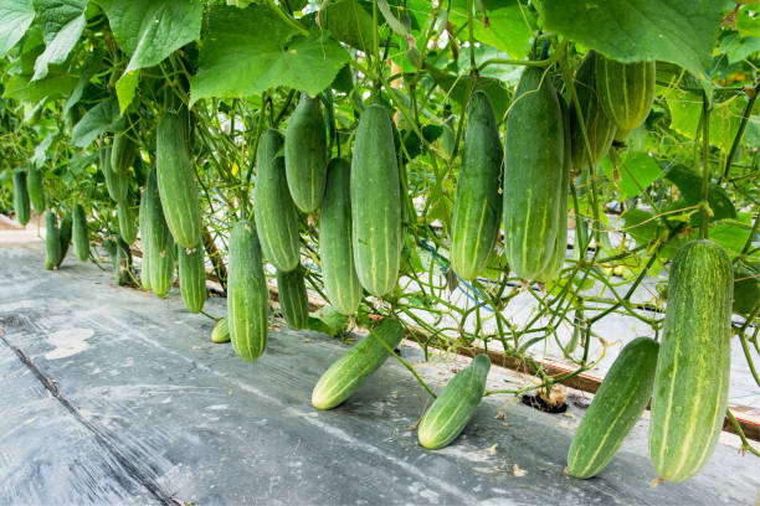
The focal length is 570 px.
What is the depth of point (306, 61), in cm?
58.7
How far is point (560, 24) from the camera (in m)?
0.41
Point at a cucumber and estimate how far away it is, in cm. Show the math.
Position in the image: (692, 361)
Edge pixels: (677, 480), (707, 242)
Apparent span = √((707 - 677)² + (480 - 242)²) = 240 px
Physical span ≈ 19.5 cm
Depth = focal length · physical span / apparent span = 570 · 19.5 / 240 = 46.3 cm
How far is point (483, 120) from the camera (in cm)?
55.7
